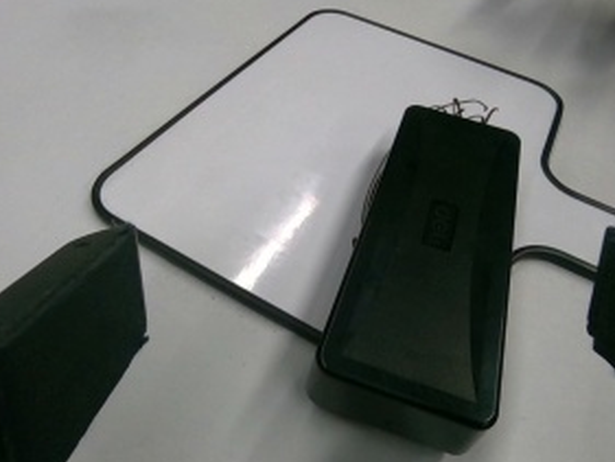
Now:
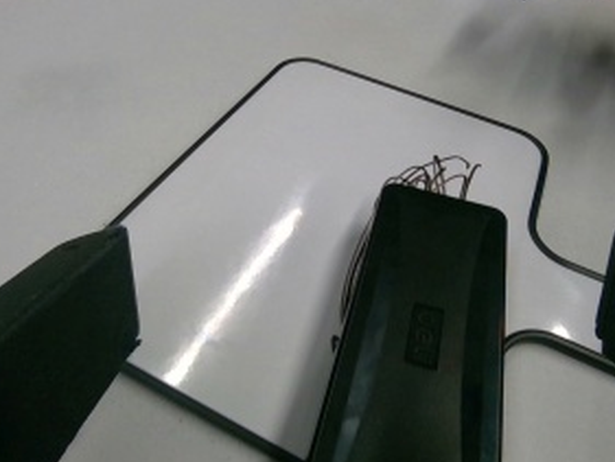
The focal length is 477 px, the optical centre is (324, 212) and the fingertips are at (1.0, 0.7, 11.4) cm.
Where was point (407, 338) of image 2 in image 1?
[424, 226]
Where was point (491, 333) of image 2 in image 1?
[501, 230]
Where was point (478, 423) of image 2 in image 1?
[485, 293]
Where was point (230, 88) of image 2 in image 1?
[261, 33]
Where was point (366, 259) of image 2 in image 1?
[387, 167]
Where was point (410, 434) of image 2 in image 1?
[423, 298]
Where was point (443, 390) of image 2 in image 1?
[455, 268]
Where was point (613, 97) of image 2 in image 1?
out of view
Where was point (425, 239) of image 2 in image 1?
[444, 151]
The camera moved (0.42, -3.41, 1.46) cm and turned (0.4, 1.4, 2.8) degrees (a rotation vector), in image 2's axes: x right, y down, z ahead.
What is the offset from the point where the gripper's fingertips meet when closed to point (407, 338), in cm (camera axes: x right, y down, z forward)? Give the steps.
In image 1: (424, 226)
Lens distortion: small
Without the rotation = (424, 226) rotated by (-0.4, -1.4, -2.8) degrees = (413, 225)
Parallax in y = 225 - 338 = -113 px
Pixels from centre = 225 - 212 = 13 px
Depth = (focal length · move down - pixels from centre · move ahead) / parallax = (477 · (-3.41) - 13 · 1.46) / (-113) = (-1626.57 - 18.98) / (-113) = -1645.55 / (-113) = 14.6 cm
Right of the camera = (x - centre x) · depth / focal length = (407 - 324) · 14.6 / 477 = 2.5 cm
Down from the camera = (y - centre y) · depth / focal length = (338 - 212) · 14.6 / 477 = 3.9 cm
From the fingertips = (right, down, depth) - fingertips = (2.5, 3.9, 14.6) - (1.0, 0.7, 11.4) = (1.5, 3.2, 3.2) cm
If I closed now, would that point be between the fingertips? no
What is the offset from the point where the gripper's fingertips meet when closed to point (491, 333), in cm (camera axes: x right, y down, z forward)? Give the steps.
In image 1: (501, 230)
Lens distortion: small
Without the rotation = (501, 230) rotated by (-0.4, -1.4, -2.8) degrees = (489, 225)
Parallax in y = 225 - 333 = -108 px
Pixels from centre = 225 - 212 = 13 px
Depth = (focal length · move down - pixels from centre · move ahead) / parallax = (477 · (-3.41) - 13 · 1.46) / (-108) = (-1626.57 - 18.98) / (-108) = -1645.55 / (-108) = 15.2 cm
Right of the camera = (x - centre x) · depth / focal length = (491 - 324) · 15.2 / 477 = 5.3 cm
Down from the camera = (y - centre y) · depth / focal length = (333 - 212) · 15.2 / 477 = 3.9 cm
From the fingertips = (right, down, depth) - fingertips = (5.3, 3.9, 15.2) - (1.0, 0.7, 11.4) = (4.3, 3.2, 3.8) cm
If I closed now, would that point be between the fingertips? no
